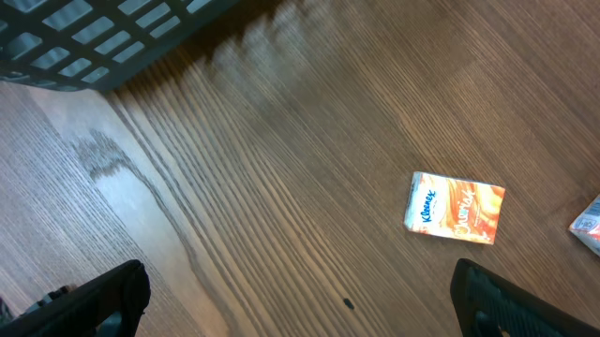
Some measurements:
the orange pack span across (millimeters): 50
